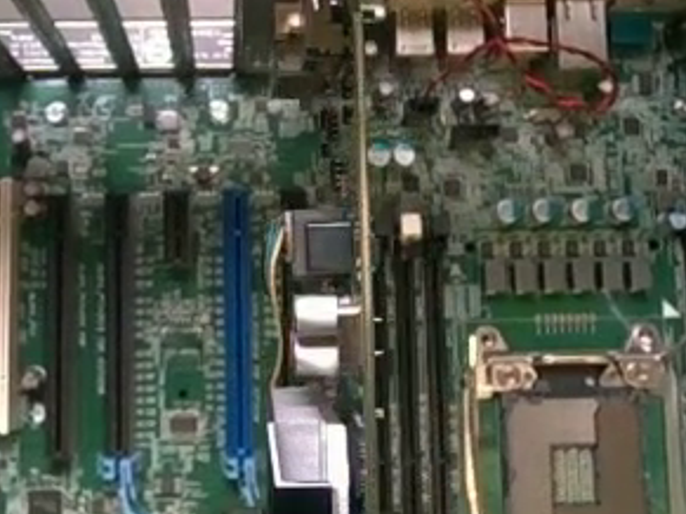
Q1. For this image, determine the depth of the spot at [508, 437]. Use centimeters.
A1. 33.3 cm.

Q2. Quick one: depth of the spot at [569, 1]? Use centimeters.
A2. About 31.6 cm.

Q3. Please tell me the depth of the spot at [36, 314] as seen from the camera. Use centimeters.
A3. Depth: 31.7 cm.

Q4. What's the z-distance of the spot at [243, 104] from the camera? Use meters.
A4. I'd say 0.331 m.

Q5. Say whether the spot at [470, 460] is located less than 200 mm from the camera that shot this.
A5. nope

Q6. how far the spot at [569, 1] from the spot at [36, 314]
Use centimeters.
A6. They're about 21.2 cm apart.

